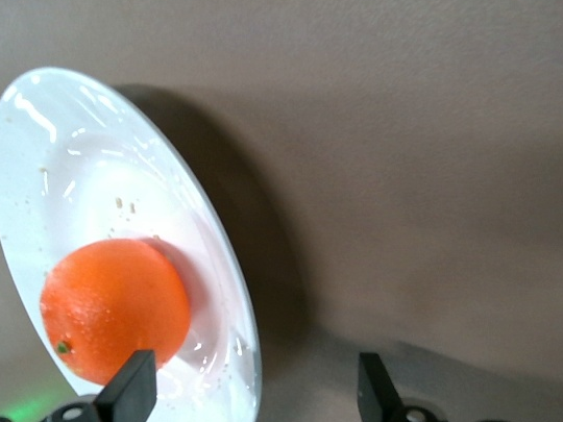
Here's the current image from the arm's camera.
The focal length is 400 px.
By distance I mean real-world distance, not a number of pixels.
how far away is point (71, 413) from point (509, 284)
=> approx. 13.3 centimeters
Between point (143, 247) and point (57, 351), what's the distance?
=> approx. 5.9 centimeters
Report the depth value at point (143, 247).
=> approx. 19.7 centimeters
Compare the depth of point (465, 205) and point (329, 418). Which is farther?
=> point (329, 418)
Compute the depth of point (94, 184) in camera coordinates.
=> approx. 22.6 centimeters
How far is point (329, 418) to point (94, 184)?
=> approx. 17.4 centimeters
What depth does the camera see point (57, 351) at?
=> approx. 18.0 centimeters
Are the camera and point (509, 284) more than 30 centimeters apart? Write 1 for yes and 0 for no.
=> 0
